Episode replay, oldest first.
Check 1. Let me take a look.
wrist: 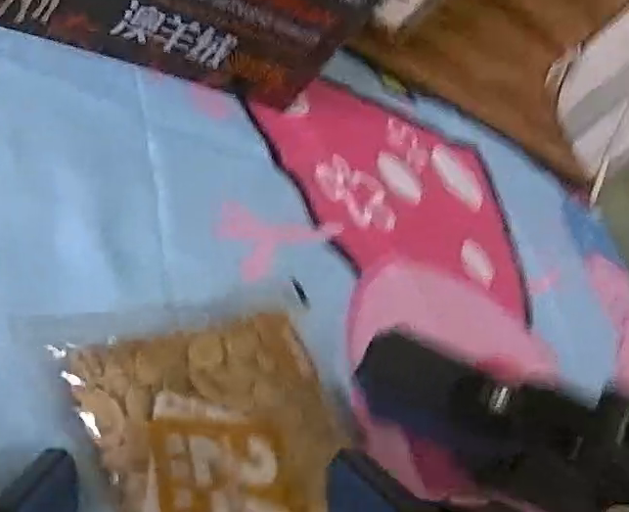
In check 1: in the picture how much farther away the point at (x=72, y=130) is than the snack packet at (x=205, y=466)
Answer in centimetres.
4.6 cm
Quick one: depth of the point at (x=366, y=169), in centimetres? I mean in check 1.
33.6 cm
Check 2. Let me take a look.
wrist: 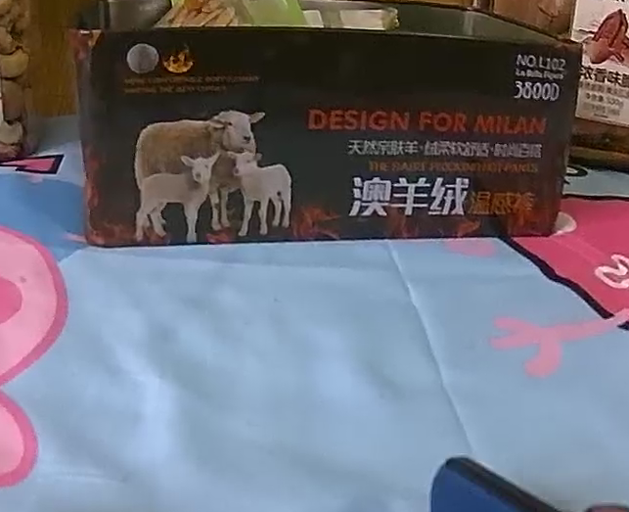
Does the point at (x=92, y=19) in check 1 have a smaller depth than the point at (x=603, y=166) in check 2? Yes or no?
Yes
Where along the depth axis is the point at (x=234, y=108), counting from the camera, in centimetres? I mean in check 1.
29.0 cm
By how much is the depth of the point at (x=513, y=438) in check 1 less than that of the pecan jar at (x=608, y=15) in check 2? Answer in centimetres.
20.7 cm
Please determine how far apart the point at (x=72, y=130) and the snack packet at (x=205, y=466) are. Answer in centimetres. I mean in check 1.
11.3 cm
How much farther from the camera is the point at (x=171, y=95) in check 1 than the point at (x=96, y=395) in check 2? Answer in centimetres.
7.3 cm
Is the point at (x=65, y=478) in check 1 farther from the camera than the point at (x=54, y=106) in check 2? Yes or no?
No
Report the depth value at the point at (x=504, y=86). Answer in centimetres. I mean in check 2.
27.3 cm
